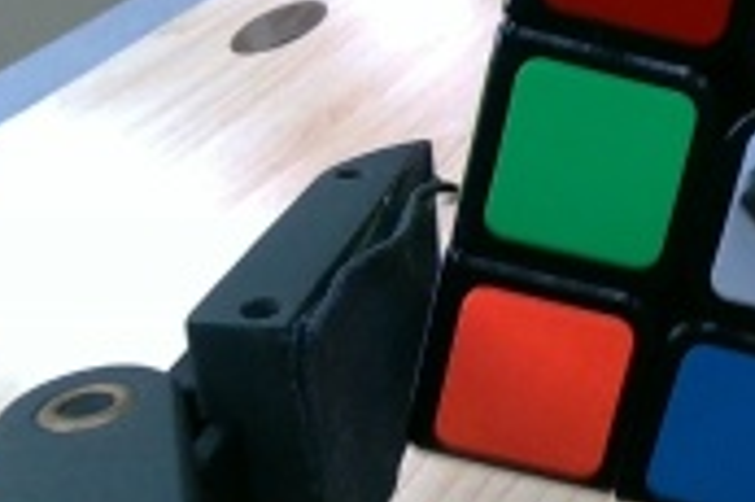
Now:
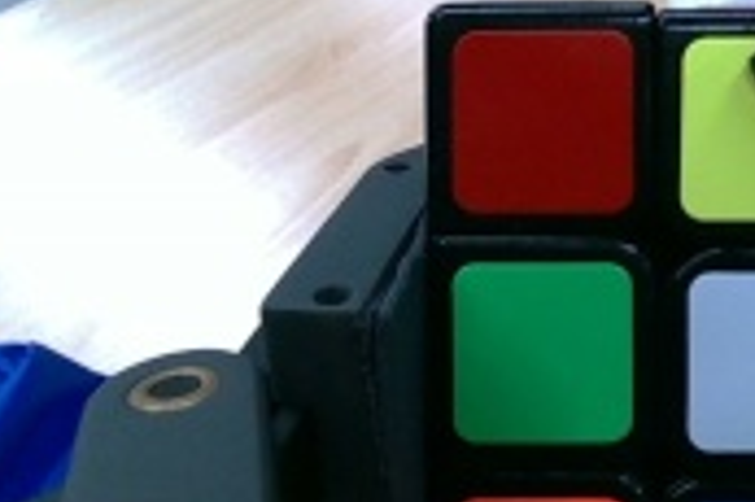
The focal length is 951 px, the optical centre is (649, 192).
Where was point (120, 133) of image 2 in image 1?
[135, 219]
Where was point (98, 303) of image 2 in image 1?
hidden
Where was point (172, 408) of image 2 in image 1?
on the gripper
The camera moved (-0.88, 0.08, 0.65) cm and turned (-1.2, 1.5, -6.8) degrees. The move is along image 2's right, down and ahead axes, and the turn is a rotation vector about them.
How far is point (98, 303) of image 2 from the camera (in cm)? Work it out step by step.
Match in image 1: hidden, so can't triangulate
Depth ≈ 26.9 cm
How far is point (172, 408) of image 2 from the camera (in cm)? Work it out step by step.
Match in image 1: it moves with the camera, so can't triangulate
Depth ≈ 6.8 cm
